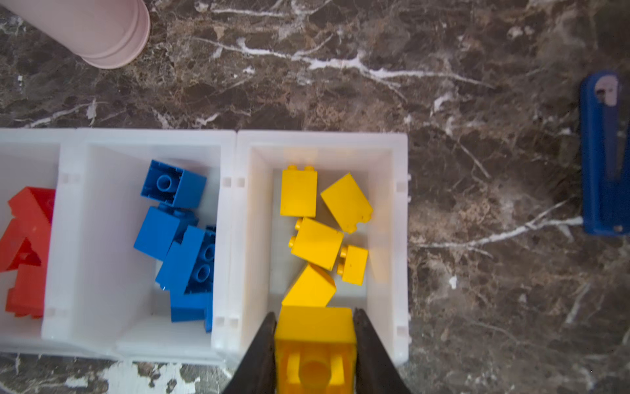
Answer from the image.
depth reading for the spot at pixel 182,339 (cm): 19.1
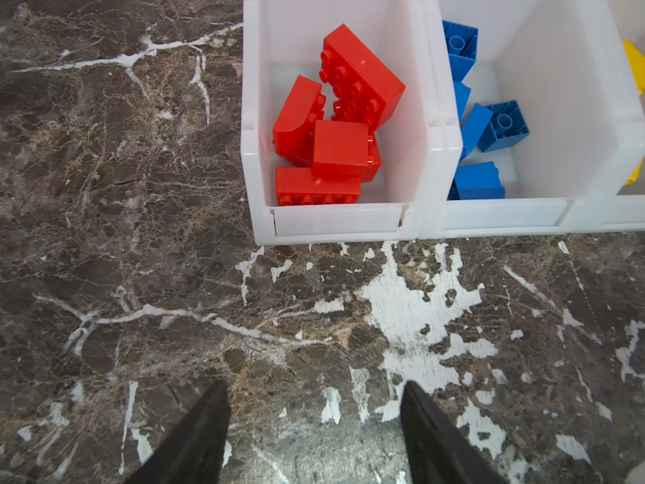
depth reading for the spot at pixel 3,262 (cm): 20.6
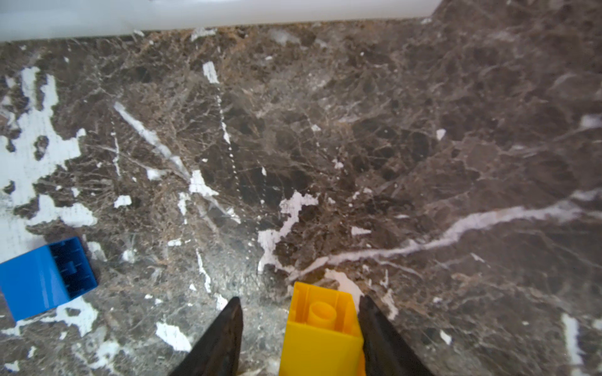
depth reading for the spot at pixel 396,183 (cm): 10.9
